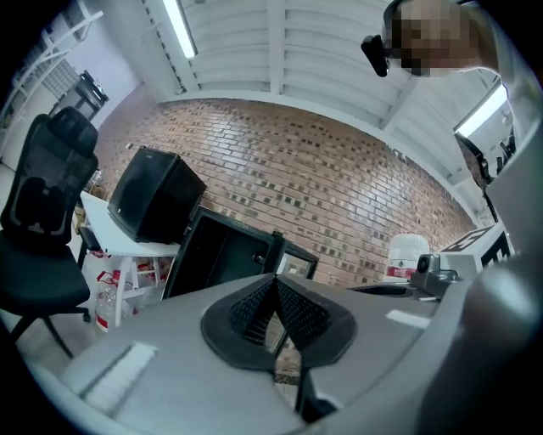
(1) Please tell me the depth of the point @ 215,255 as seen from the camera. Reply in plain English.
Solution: About 69cm.
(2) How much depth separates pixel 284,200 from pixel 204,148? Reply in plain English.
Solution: By about 15cm.
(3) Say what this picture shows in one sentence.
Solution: A wide-angle view from a gripper-mounted camera shows a room with a brick wall, a black office chair, a white table and some black box-shaped objects.
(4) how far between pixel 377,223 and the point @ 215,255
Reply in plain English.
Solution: Around 116cm, point to point.
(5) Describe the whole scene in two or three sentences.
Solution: The photo is a strongly curved fisheye view of an indoor room, with a grey surface and black gripper parts in the foreground. A black chair and a white table holding a black box-shaped object are on the left, and an open black box-like object is near the middle. Behind them is a brick wall under a white ceiling with beams and bright strip lights, and part of a person with a pixelated face is at the upper right.
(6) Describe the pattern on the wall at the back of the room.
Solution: It has a brick pattern in mixed shades of brown and tan, with pale lines between the bricks.
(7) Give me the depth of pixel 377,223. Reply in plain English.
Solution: That's 82cm.
